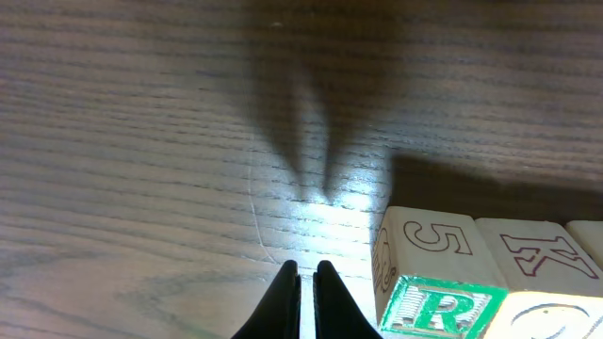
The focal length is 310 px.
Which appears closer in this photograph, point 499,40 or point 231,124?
point 499,40

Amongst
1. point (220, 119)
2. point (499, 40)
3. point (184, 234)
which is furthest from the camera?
point (184, 234)

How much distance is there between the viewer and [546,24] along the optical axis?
7.3 centimetres

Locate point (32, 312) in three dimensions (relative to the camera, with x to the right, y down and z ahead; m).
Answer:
(-0.155, 0.081, 0.173)

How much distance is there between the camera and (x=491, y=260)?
87 millimetres

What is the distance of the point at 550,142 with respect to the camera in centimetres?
8.8

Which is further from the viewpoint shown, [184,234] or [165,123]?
[184,234]

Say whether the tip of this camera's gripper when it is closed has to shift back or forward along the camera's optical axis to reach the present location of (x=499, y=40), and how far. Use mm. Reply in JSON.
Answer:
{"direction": "back", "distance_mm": 19}

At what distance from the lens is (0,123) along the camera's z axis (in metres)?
0.106

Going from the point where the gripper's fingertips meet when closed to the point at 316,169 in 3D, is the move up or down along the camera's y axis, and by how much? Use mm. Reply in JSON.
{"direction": "up", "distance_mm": 34}

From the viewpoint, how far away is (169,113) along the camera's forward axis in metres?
0.097

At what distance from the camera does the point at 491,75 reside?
81 millimetres

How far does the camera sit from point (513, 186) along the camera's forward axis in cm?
9.7

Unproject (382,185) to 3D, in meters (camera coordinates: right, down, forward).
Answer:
(0.026, 0.005, 0.103)

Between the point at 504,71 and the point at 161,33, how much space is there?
0.093m

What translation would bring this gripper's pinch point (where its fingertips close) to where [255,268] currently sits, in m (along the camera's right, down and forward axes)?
(-0.020, 0.009, 0.037)

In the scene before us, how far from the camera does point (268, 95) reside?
0.297 ft

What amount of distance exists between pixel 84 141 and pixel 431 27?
116 mm

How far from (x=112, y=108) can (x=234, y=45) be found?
0.047 m

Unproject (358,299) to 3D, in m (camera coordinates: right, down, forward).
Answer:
(0.024, 0.058, 0.135)

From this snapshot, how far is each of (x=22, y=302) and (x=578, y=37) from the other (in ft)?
0.870

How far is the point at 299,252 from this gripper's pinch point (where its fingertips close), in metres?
0.028

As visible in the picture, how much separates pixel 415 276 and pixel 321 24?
0.232ft

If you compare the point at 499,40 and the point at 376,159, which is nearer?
the point at 499,40

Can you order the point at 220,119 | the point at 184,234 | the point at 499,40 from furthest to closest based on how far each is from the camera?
1. the point at 184,234
2. the point at 220,119
3. the point at 499,40

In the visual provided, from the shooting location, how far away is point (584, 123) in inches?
3.33

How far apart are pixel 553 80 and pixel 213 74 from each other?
9.3 centimetres
